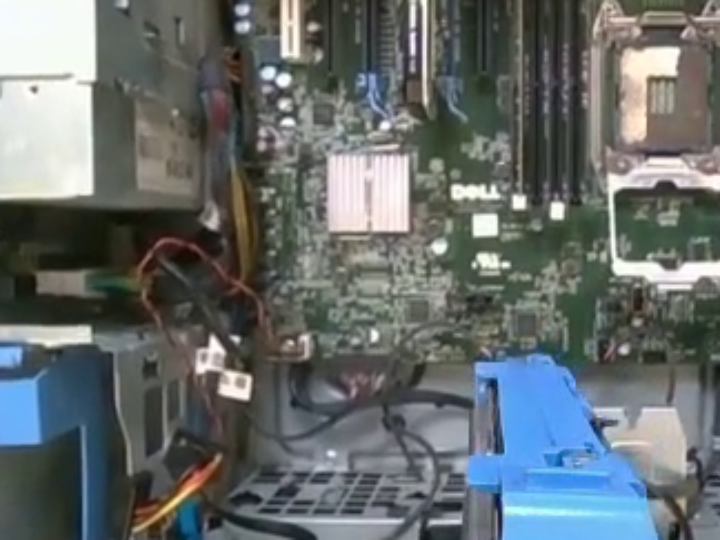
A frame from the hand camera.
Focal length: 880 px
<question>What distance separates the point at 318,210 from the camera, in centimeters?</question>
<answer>About 48.8 cm.</answer>
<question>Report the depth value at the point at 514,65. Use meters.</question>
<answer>About 0.468 m.</answer>
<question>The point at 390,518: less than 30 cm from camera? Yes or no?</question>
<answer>No.</answer>
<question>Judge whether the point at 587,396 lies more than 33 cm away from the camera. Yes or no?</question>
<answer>Yes.</answer>
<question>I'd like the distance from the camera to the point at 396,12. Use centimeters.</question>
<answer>About 48.0 cm.</answer>
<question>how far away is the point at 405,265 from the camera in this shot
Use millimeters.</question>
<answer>About 481 mm.</answer>
